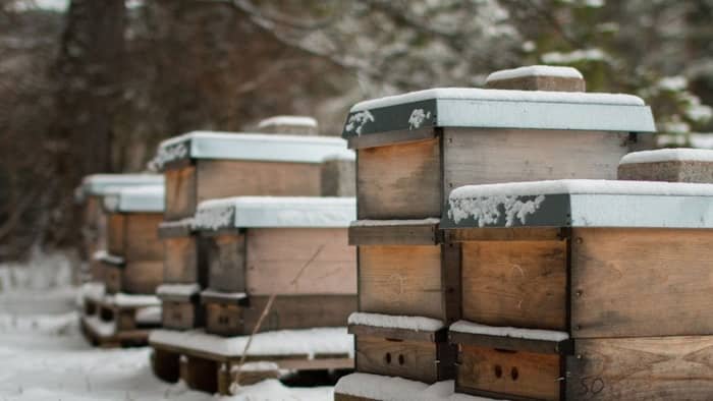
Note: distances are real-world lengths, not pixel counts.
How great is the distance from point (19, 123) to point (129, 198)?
11.2 m

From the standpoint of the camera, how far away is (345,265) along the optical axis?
7262 mm

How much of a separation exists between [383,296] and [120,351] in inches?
207

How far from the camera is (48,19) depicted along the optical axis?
21266 millimetres

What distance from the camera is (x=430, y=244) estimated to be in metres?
5.14

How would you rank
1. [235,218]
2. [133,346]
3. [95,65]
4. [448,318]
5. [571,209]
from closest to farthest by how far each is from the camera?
[571,209] < [448,318] < [235,218] < [133,346] < [95,65]

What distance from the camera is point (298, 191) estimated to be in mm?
8094

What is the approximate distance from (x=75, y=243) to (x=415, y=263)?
586 inches

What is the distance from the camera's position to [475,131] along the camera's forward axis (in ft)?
17.3

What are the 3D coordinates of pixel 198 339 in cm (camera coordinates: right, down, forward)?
(-112, 98, 749)

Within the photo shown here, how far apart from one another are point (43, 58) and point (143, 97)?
2779mm

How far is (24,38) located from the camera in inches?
805

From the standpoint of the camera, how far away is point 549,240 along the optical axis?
4.44 meters

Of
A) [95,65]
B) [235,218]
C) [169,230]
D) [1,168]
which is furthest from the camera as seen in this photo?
[1,168]

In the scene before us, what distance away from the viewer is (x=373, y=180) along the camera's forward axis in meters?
5.62

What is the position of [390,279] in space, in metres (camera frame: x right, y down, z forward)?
(0.18, 0.41, 5.50)

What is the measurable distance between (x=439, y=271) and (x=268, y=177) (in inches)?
121

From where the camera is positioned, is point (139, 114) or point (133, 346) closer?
point (133, 346)

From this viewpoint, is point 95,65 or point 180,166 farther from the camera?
point 95,65

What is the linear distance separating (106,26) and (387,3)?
5.55 m

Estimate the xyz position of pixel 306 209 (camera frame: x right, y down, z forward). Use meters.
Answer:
(-0.34, 0.06, 7.14)

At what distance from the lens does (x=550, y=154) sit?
5.47 m

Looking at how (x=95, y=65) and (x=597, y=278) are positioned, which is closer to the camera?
(x=597, y=278)
